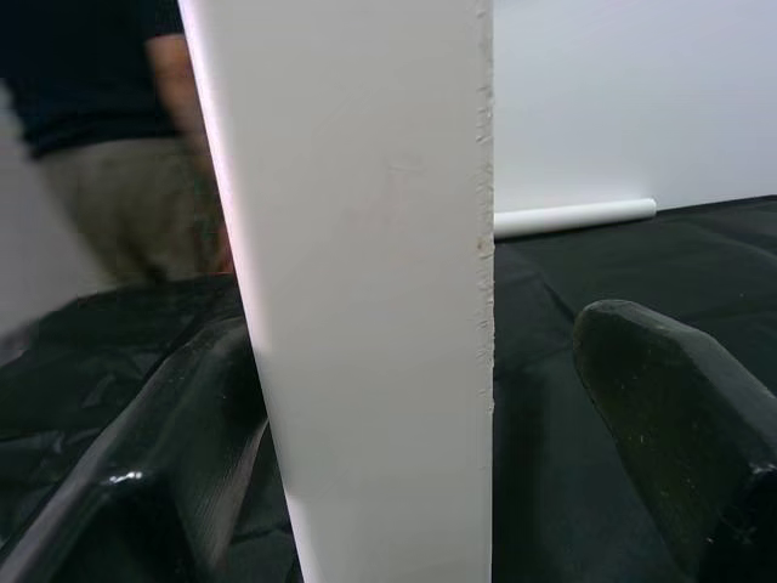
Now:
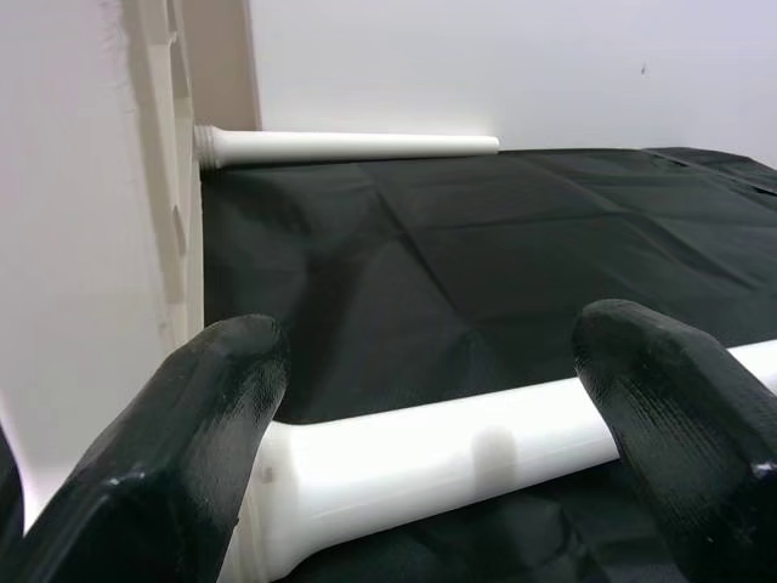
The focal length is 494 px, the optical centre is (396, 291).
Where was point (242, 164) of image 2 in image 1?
hidden
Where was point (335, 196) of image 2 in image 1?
[499, 290]
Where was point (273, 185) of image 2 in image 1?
hidden
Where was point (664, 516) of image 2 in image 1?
on the gripper
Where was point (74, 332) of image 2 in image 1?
out of view
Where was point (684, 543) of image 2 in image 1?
on the gripper
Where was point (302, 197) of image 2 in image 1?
hidden
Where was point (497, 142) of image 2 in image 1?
[654, 204]
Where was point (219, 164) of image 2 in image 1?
hidden
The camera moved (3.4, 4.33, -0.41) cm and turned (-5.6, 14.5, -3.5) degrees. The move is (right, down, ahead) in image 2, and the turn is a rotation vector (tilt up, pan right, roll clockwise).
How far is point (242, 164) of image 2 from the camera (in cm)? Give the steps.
Same point in image 1: hidden, so can't triangulate
Estimated depth ≈ 51.2 cm
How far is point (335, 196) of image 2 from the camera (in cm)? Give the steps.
Same point in image 1: (499, 290)
Lens distortion: small
Without the rotation = (499, 290) rotated by (5.6, -14.5, 3.5) degrees = (374, 244)
Disparity in y = 244 - 196 = 48 px
Pixels from centre = 244 - 291 = -47 px
Depth = (focal length * move down - pixels from centre * move ahead) / disparity = (494 * 4.33 - (-47) * (-0.41)) / 48 = (2139.02 - 19.27) / 48 = 2119.75 / 48 = 44.2 cm
